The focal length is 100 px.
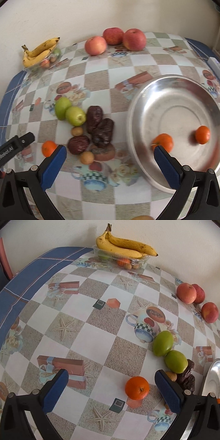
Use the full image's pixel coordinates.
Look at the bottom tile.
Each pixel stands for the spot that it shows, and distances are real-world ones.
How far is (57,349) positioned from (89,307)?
109mm

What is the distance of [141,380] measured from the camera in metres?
0.139

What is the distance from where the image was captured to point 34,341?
0.170 meters

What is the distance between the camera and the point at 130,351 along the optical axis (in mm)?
187

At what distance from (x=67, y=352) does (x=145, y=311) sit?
189mm

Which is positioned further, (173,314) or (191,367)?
(173,314)

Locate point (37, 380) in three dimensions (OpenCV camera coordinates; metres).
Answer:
(-0.134, 0.089, 0.139)

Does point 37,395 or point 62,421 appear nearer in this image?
point 37,395

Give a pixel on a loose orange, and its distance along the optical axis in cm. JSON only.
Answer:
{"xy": [137, 387], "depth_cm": 13.0}

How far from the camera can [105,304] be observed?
0.225 metres

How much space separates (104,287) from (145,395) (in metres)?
0.246

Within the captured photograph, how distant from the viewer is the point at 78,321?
201 millimetres

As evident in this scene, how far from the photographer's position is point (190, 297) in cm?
24.3

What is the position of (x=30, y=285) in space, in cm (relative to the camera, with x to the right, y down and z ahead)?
(-25.9, -15.5, 24.4)

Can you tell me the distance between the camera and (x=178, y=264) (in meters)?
0.302

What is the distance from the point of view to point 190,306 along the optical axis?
0.279 m

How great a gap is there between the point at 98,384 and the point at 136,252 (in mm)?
373

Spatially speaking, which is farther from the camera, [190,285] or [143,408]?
[190,285]

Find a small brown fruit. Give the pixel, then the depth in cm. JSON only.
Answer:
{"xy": [172, 375], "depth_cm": 15.5}
